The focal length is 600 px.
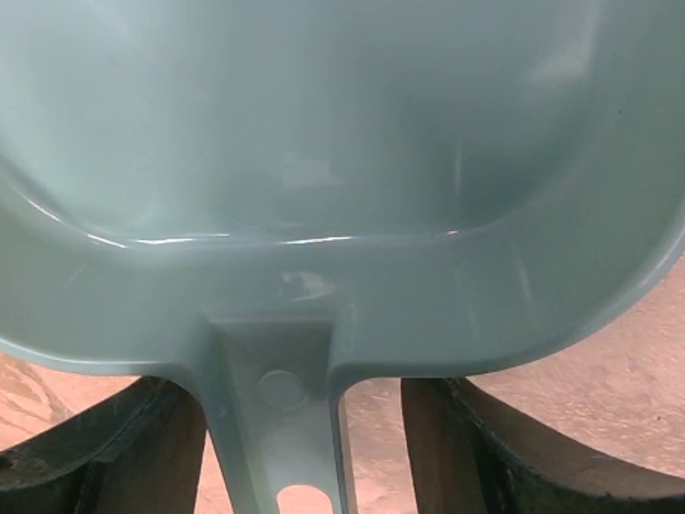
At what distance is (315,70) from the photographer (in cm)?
10.6

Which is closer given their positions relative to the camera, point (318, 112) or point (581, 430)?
point (318, 112)

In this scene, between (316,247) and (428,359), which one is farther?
(316,247)

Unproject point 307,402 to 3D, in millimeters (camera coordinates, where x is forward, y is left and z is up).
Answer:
(123, 7, -31)

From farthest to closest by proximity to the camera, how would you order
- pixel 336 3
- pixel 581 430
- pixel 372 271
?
pixel 581 430 → pixel 372 271 → pixel 336 3

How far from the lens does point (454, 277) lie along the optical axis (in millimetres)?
117

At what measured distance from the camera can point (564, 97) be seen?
0.347ft

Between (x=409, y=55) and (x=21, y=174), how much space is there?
82 millimetres

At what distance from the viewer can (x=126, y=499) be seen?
0.254 ft

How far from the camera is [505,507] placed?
0.072 metres

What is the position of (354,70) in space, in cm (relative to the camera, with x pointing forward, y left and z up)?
(10.5, -0.2, 3.2)

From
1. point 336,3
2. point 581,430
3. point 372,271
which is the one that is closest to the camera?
point 336,3

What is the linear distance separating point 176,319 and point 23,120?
0.161ft

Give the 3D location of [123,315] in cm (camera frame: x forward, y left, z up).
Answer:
(11.7, 4.4, -1.2)

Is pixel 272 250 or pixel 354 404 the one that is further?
pixel 354 404

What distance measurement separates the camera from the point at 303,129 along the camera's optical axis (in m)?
0.113

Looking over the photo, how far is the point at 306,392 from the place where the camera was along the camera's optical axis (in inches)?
4.81

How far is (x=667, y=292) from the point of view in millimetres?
131

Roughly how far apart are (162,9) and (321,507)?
145 millimetres

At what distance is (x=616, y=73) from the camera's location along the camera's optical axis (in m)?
0.101

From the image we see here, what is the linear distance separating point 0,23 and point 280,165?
55 millimetres

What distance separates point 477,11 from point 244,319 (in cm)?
6.8

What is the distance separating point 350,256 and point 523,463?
59 millimetres
